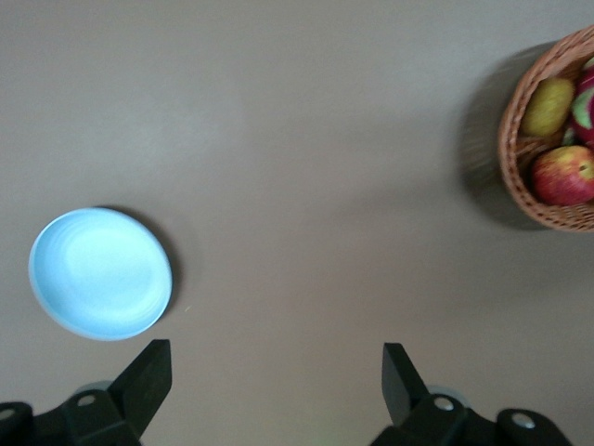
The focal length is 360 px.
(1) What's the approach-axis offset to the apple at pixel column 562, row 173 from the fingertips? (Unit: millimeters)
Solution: 266 millimetres.
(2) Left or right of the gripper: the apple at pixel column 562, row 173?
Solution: Right.
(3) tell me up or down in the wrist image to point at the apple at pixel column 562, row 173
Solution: Up.
